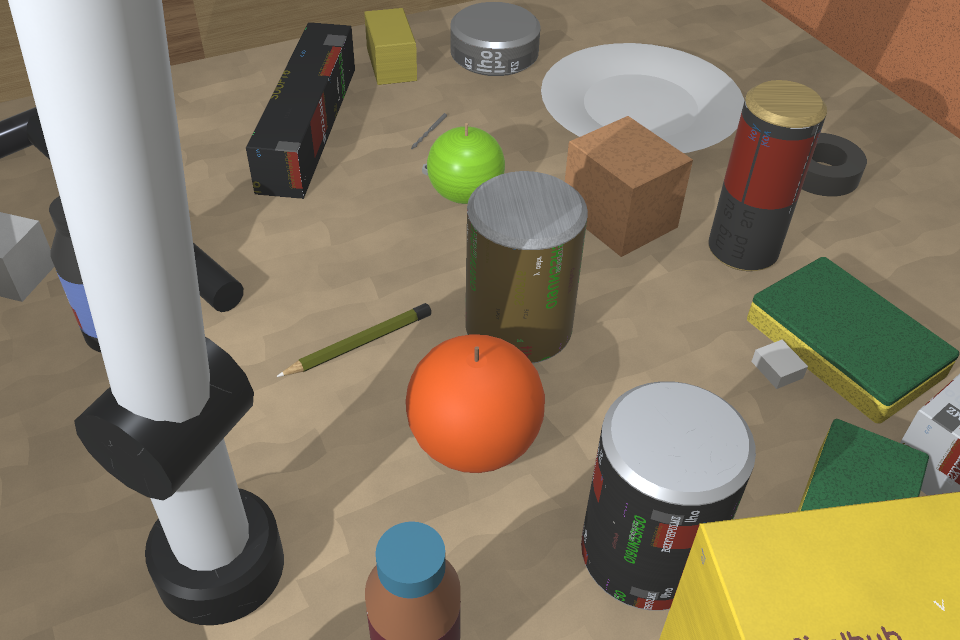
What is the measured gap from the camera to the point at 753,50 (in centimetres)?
92.1

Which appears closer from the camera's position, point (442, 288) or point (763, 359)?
point (763, 359)

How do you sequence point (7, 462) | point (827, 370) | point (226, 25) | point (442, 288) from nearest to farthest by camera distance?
point (7, 462)
point (827, 370)
point (442, 288)
point (226, 25)

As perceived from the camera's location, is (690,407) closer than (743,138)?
Yes

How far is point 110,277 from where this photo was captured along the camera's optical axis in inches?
12.68

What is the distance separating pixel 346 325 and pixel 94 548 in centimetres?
21.5

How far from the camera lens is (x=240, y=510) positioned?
1.549 feet

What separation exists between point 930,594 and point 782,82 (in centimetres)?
43.8

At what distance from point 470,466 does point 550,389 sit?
102 mm

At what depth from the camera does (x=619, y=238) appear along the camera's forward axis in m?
0.695

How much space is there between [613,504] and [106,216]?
27.1 centimetres

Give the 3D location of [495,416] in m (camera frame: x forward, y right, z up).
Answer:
(0.515, 0.009, -0.053)

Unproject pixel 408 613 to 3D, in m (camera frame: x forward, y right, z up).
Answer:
(0.407, -0.031, -0.128)

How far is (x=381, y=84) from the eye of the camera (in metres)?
0.862

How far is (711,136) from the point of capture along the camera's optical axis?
0.795m

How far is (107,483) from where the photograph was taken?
0.554 meters

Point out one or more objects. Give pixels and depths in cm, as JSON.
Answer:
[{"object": "box", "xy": [628, 183], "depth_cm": 66.0}, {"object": "can", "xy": [524, 261], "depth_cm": 55.5}]

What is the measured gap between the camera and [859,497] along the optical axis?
0.520 metres
